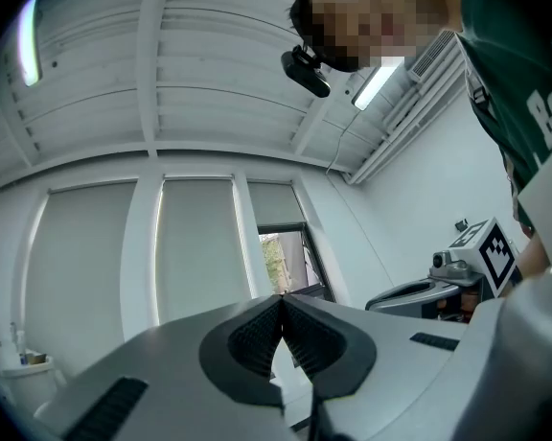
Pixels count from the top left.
Check whether the distance from the camera to pixel column 276, row 118 is below 0.7 metres.
Nope
Using depth, how far is pixel column 310, row 232 from pixel column 385, row 279? Round it.
1.2 metres
Pixel column 275, row 188 vs pixel column 190, row 129, which is nearer the lens?
Pixel column 190, row 129
Is the separation between pixel column 261, row 103 and the camera under 2.8 metres?
Yep
How much distance separates the camera from pixel column 310, row 232? Round it.
1.7 metres
